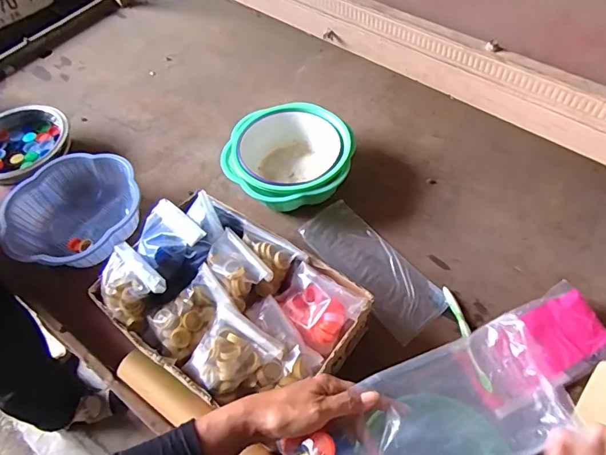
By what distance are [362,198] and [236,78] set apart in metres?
0.518

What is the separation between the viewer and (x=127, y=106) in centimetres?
109.4

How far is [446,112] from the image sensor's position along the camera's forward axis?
0.991m

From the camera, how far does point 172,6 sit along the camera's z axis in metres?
1.356

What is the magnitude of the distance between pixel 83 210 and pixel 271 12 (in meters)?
0.591

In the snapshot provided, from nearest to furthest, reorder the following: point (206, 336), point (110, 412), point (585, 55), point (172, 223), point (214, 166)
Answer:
point (585, 55) < point (206, 336) < point (172, 223) < point (214, 166) < point (110, 412)

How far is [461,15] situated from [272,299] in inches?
18.14

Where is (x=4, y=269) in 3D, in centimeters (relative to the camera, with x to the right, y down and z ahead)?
(-64.9, 9.1, 94.7)

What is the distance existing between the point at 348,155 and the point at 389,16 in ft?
1.136

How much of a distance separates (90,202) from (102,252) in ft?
0.642

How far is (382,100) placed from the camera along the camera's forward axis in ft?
3.442

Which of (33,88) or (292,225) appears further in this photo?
(33,88)

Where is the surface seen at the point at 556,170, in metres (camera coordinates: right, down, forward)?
(0.512, -0.116, 0.880)

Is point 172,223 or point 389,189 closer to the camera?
point 172,223

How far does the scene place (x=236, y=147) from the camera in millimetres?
878

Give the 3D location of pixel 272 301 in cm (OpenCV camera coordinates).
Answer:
(-4.6, 11.3, 66.2)

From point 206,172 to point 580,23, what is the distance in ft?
2.349

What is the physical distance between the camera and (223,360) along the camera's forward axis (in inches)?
23.65

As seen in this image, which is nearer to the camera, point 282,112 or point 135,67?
point 282,112

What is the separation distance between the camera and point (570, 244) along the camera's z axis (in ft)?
2.573

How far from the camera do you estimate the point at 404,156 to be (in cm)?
94.2

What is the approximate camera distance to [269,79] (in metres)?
1.146

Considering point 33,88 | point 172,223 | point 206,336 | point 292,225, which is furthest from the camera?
point 33,88
